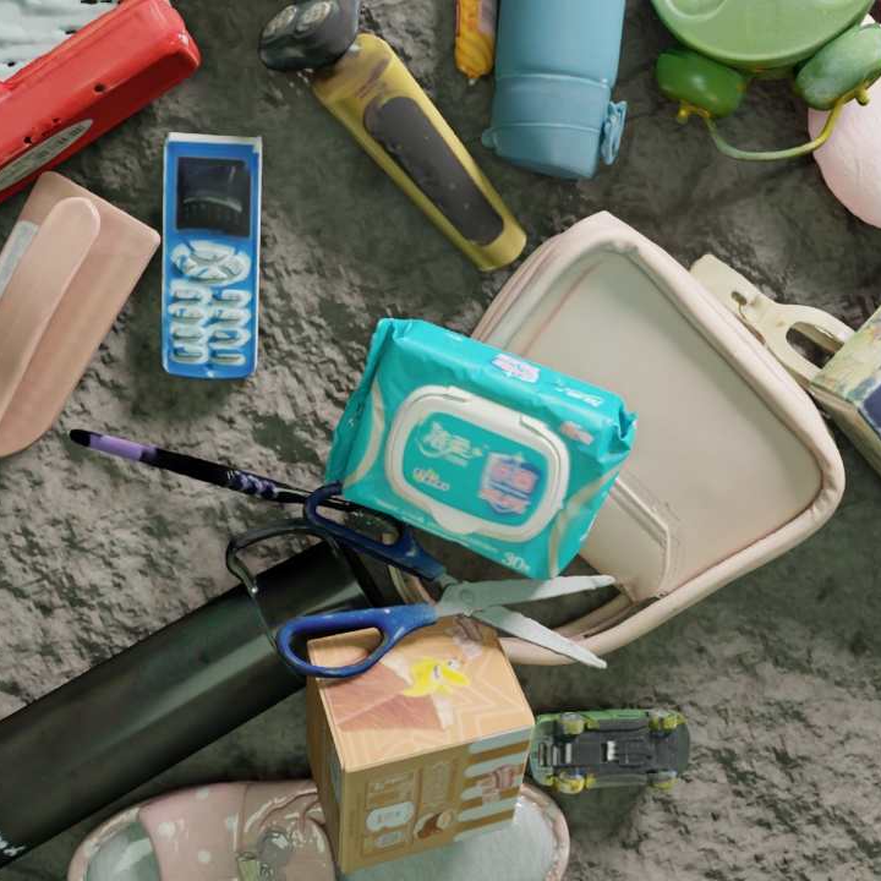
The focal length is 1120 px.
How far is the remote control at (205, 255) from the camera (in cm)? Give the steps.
Opposite edges: (213, 135), (207, 379)
Physical span parallel to the image plane ≈ 12.6 cm
Span in pixels = √((213 − 207)² + (379 − 135)²) = 244 px
Distance = focal length × physical span / span in pixels = 1120 × 12.6 / 244 = 57.8 cm
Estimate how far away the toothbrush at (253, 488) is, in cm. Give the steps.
Opposite edges: (70, 430), (397, 529)
Physical span parallel to the image plane ≈ 17.8 cm
Span in pixels = √((397 − 70)² + (529 − 430)²) = 342 px
Distance = focal length × physical span / span in pixels = 1120 × 17.8 / 342 = 58.3 cm
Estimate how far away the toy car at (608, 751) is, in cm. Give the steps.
Opposite edges: (529, 755), (689, 745)
Physical span parallel to the image plane ≈ 9.0 cm
Span in pixels = √((689 − 529)² + (755 − 745)²) = 160 px
Distance = focal length × physical span / span in pixels = 1120 × 9.0 / 160 = 63.0 cm
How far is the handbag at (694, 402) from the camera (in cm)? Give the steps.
Opposite edges: (532, 253), (727, 585)
Physical span parallel to the image plane ≈ 20.2 cm
Span in pixels = √((727 − 532)² + (585 − 253)²) = 385 px
Distance = focal length × physical span / span in pixels = 1120 × 20.2 / 385 = 58.8 cm
